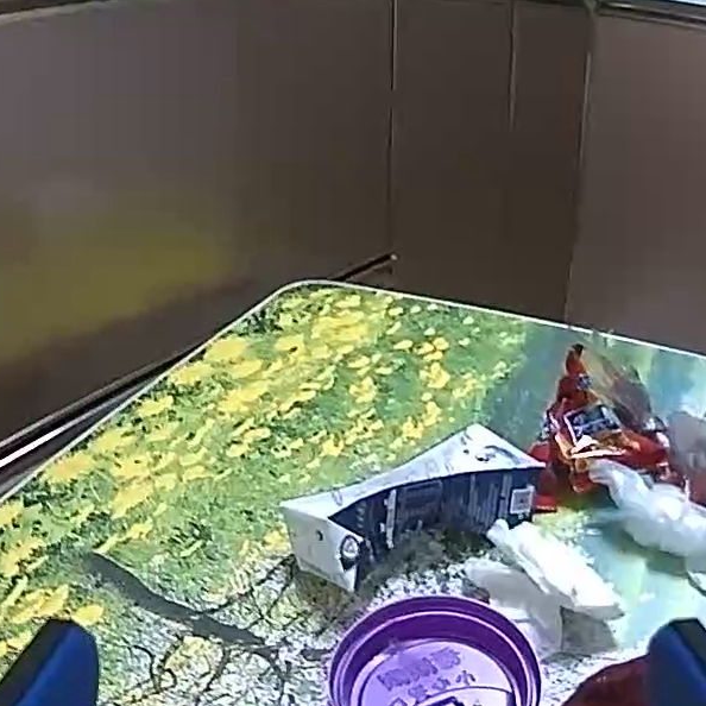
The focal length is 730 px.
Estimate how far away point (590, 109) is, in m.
1.171
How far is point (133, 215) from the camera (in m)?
0.522
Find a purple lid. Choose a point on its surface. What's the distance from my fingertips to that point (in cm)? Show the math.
Where the fingertips would meet: at (372, 609), depth ≈ 13.1 cm
Purple lid: at (433, 678), depth ≈ 29.6 cm
Ahead = object depth - fingertip depth = 29.6 - 13.1 = 16.5 cm
Right of the fingertips ≈ 2.5 cm
Down from the fingertips ≈ 7.5 cm
Total distance = √(ahead² + right² + down²) = √(16.5² + 2.5² + 7.5²) = 18.3 cm
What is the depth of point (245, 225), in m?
0.628
